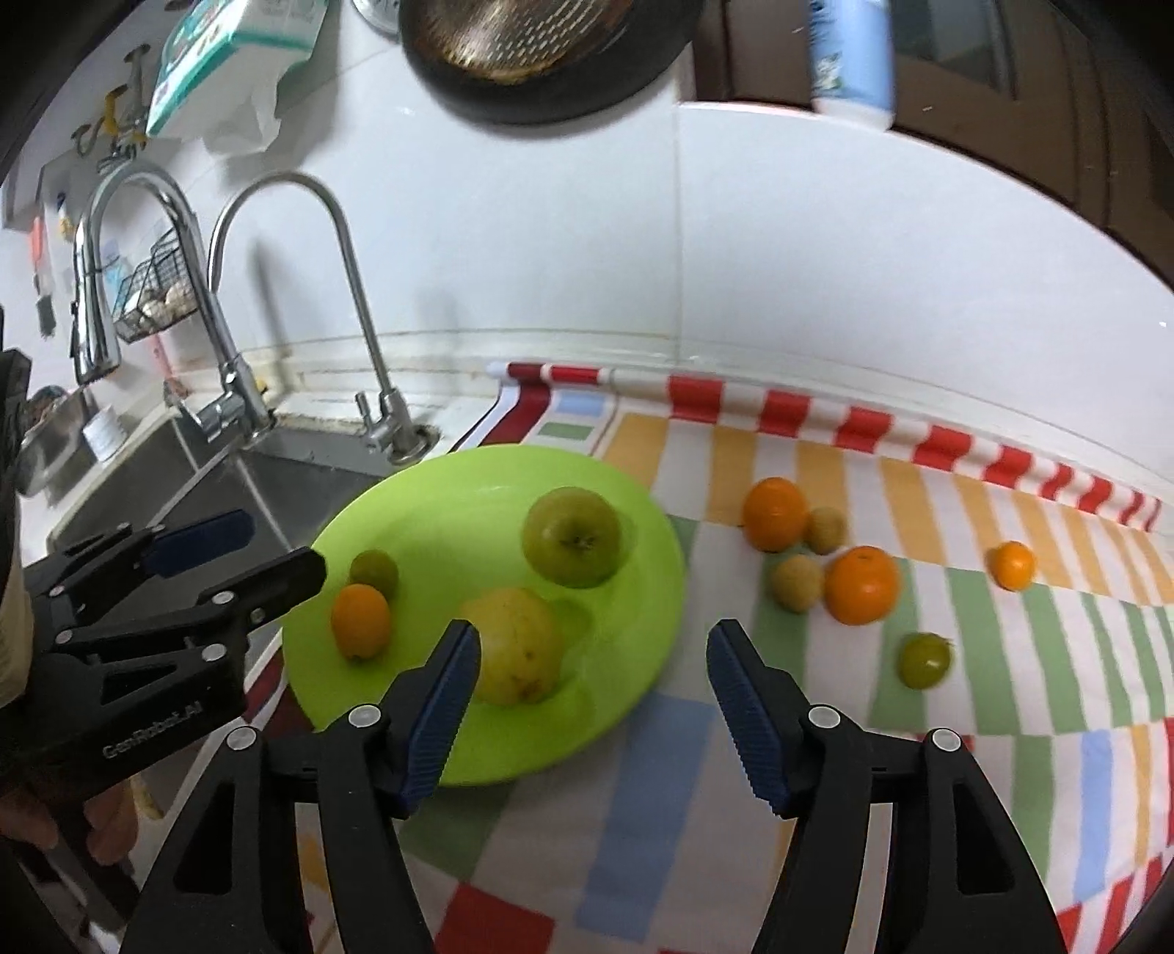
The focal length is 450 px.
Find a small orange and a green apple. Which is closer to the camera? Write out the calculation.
Small orange: pixel (862, 584), depth ≈ 19.0 cm
Green apple: pixel (572, 534), depth ≈ 21.0 cm
Comparison: 19.0 < 21.0
Answer: small orange
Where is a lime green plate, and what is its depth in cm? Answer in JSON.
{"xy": [450, 514], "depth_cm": 28.1}
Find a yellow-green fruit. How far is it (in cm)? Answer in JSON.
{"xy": [797, 581], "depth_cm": 20.8}
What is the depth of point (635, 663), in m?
0.18
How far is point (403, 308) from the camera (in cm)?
39.3
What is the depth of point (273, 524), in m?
0.33
